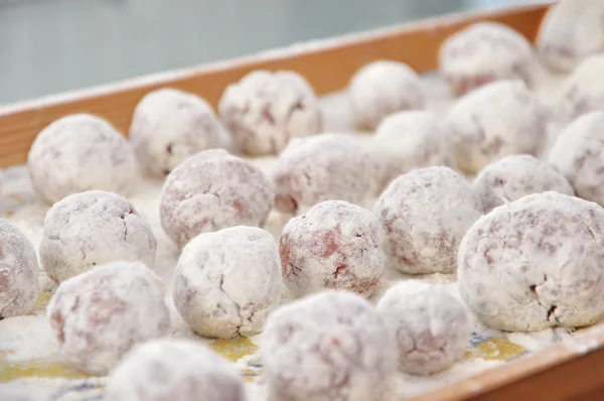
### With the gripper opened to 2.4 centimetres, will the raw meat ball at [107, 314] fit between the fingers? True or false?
False

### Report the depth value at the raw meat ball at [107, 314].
42.0 centimetres

